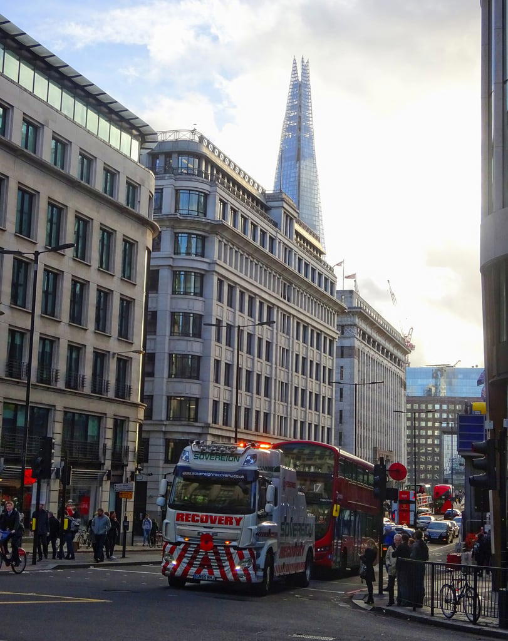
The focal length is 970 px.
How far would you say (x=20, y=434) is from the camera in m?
43.7

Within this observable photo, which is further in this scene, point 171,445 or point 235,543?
point 171,445

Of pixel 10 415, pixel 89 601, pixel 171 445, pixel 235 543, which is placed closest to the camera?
pixel 89 601

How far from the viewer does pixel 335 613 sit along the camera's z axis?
20031 millimetres

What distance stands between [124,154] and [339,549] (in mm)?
29356

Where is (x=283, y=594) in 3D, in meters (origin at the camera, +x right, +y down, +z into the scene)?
(0.74, 6.85, 24.30)

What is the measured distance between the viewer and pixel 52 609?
1625 centimetres

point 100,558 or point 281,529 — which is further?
point 100,558

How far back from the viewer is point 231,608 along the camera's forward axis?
18.8 metres

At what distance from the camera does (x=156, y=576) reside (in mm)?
27625

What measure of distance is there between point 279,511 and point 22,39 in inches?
1155

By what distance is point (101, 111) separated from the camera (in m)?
52.2

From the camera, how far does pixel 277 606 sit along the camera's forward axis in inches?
792

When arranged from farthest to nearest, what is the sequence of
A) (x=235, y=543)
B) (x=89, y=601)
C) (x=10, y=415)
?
(x=10, y=415) > (x=235, y=543) > (x=89, y=601)

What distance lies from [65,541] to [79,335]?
16.2m

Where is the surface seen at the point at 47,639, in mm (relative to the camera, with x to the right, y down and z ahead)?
(-2680, 4150, 12641)

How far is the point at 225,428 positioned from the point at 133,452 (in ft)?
68.8

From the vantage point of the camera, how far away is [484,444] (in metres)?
18.5

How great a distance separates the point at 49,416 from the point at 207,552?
25.8 m

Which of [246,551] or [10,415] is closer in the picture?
[246,551]

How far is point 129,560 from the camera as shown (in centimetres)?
3453

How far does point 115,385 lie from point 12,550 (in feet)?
92.8

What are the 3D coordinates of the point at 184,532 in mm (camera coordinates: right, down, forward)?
(-1576, 4805, 22031)
